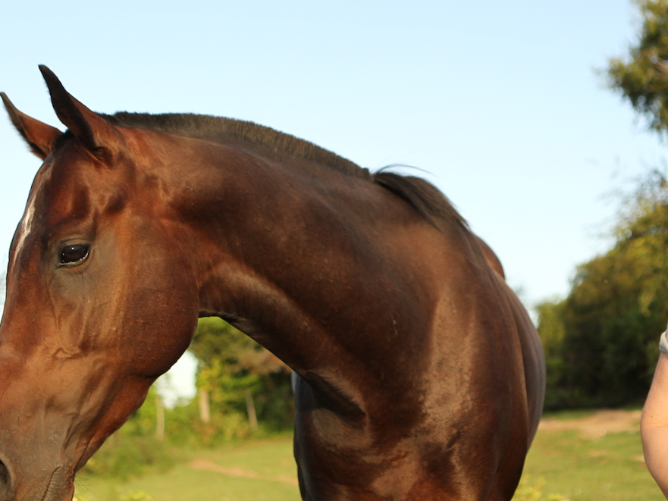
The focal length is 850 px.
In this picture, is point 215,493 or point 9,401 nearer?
point 9,401

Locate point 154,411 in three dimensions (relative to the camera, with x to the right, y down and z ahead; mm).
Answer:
(-5516, 5008, 27178)

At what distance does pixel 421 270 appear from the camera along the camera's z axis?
279 cm

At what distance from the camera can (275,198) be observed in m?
2.44

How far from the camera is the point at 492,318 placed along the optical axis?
2.98m

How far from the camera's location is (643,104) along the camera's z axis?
19.7 m

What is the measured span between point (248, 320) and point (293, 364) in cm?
20

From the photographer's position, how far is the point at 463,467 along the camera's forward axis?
8.94 ft

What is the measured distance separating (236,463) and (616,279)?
1434 centimetres

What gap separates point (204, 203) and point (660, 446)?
1.33 metres

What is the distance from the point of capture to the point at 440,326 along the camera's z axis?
2779mm

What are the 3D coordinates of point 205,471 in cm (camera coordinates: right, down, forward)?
(-272, 474, 1871)

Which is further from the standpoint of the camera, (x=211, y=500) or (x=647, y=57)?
(x=647, y=57)

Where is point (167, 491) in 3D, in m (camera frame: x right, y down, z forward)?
(-2.89, 4.22, 15.30)

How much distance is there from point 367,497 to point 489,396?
52cm

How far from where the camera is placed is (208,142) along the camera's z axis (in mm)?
2454

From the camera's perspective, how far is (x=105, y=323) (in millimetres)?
2181

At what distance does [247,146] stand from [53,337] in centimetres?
82

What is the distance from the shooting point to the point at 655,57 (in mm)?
18875

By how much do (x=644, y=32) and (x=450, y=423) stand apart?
1902 centimetres

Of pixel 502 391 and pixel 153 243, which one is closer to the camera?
pixel 153 243

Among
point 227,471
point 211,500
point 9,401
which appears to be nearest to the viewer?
point 9,401

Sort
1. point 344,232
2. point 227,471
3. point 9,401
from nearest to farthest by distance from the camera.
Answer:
point 9,401, point 344,232, point 227,471
